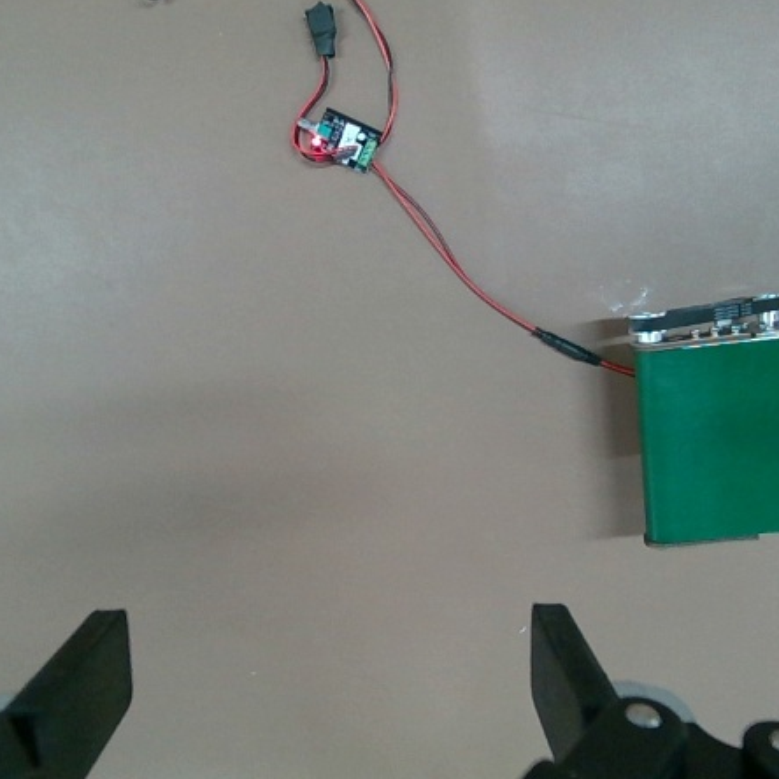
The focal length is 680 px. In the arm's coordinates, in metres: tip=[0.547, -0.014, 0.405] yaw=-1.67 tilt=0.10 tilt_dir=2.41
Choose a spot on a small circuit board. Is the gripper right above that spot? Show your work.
Small circuit board: pixel (350, 139)
Spot straight below the gripper: (395, 354)
Gap right in the picture ≈ -0.032 m
Gap up in the picture ≈ 0.174 m
Picture right, in the arm's axes = (cos(yaw), sin(yaw)) = (cos(-1.67), sin(-1.67)) = (-0.099, -0.995)
Picture up, in the arm's axes = (-sin(yaw), cos(yaw)) = (0.995, -0.099)
Move = gap right × picture right + gap up × picture up = -0.032 × (-0.099, -0.995) + 0.174 × (0.995, -0.099) = (0.176, 0.015) m
Target = tip + move = (0.547, -0.014) + (0.176, 0.015) = (0.723, 0.001) m
Length of the move = √(0.176² + 0.015²) = 0.177 m
Lined up (within 0.02 m)? 0.177 ≥ 0.02, so no
